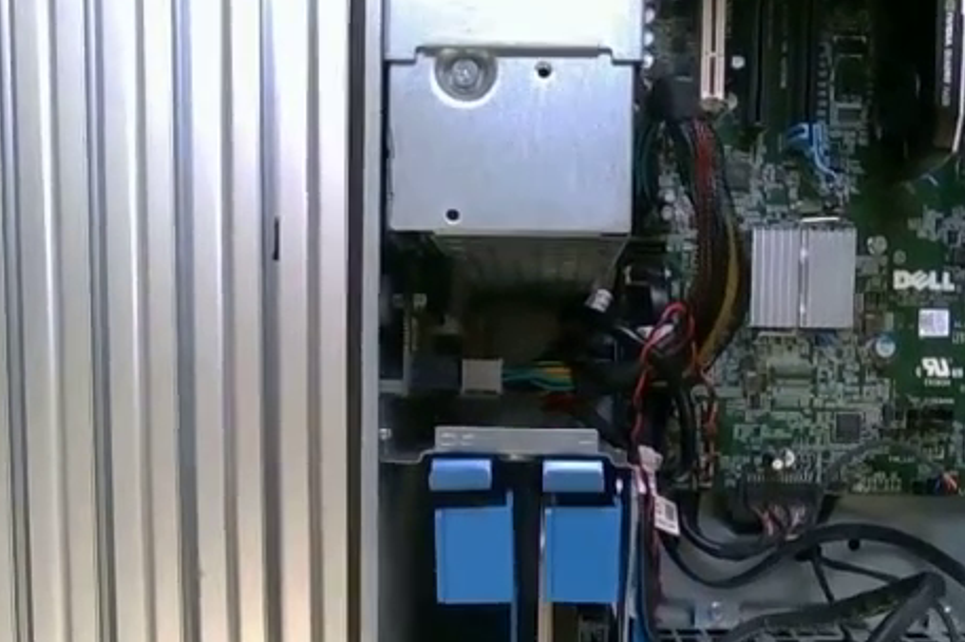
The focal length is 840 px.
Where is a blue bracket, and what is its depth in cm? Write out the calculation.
Position in the image: (583, 529)
Edge pixels: (582, 461), (582, 602)
Size in pixels = 602 - 461 = 141 px
Physical size ≈ 3.9 cm
Depth = focal length · physical size / size in pixels = 840 · 3.9 / 141 = 23.2 cm
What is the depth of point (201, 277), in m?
0.381
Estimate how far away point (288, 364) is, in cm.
38.5
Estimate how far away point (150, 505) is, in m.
0.386
